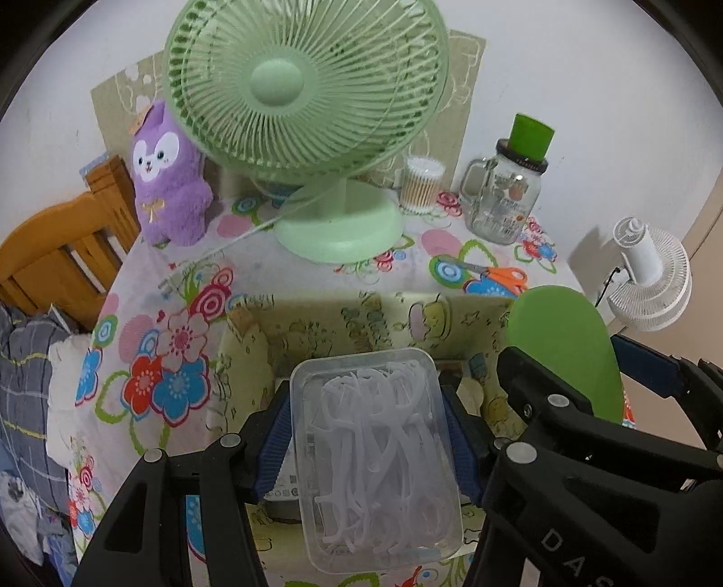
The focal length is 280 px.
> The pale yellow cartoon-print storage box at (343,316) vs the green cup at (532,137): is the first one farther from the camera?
Nope.
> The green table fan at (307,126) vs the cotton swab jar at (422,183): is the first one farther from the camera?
Nope.
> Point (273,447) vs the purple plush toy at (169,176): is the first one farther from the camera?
Nope.
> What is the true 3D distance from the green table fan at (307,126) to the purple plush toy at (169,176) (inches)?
About 9.4 in.
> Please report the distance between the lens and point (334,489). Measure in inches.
About 3.5 in.
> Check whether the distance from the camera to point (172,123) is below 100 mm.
Nope.
